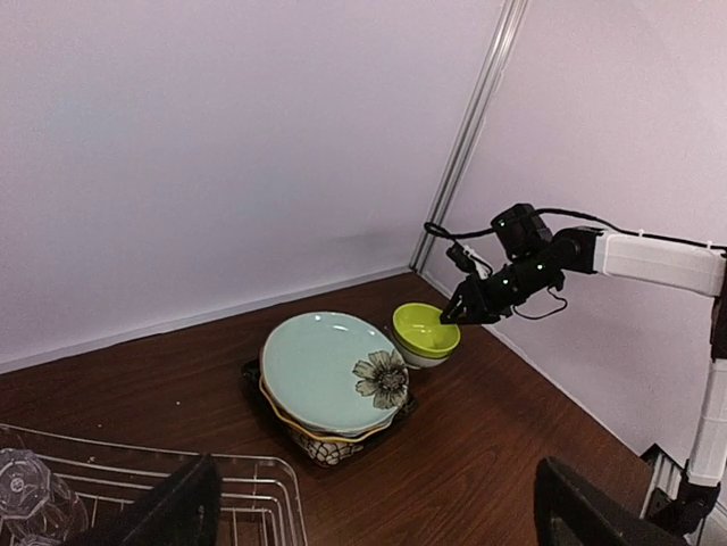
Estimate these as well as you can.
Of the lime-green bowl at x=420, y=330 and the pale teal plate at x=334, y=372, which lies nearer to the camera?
the pale teal plate

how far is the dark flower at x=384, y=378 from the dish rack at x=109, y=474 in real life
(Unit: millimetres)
373 mm

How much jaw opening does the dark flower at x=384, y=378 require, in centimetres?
6.8 cm

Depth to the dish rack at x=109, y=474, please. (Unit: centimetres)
32.3 cm

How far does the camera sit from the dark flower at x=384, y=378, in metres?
0.510 m

